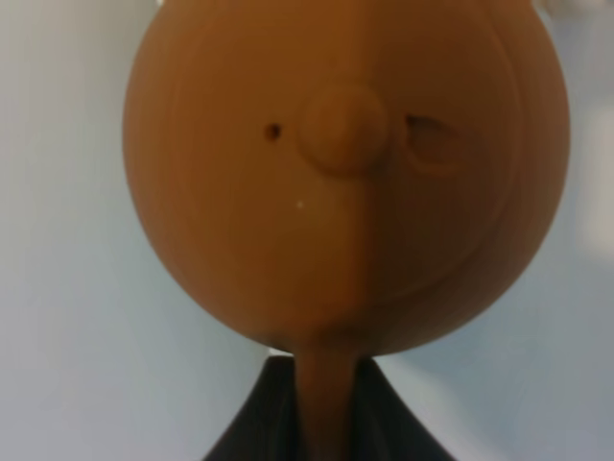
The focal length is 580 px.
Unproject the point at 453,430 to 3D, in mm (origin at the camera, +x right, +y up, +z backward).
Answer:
(59, -82, -237)

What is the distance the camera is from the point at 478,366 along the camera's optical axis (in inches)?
8.66

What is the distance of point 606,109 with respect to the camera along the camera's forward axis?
0.164 m

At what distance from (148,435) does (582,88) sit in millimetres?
262

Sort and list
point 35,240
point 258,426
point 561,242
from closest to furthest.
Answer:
point 258,426, point 561,242, point 35,240

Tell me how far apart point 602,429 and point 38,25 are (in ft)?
0.944

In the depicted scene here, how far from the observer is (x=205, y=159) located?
0.095m

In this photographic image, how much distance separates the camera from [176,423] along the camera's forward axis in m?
0.312

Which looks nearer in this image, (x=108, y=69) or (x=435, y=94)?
(x=435, y=94)

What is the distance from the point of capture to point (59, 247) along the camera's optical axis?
0.914 ft

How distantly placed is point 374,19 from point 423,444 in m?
0.061

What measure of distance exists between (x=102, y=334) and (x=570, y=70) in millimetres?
239

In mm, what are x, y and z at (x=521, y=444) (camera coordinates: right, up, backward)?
(79, -80, -217)

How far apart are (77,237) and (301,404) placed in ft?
0.701

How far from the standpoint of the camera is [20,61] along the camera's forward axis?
0.275 meters

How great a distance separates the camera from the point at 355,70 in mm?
90

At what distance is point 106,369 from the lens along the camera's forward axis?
0.980ft

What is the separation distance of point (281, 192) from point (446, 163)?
2.7cm

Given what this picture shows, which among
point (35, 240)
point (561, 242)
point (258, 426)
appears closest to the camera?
point (258, 426)

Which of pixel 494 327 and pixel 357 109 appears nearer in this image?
pixel 357 109

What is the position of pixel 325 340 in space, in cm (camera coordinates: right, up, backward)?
(0.3, -1.9, -9.8)

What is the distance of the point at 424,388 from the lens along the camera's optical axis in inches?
9.50

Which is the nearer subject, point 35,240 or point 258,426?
point 258,426
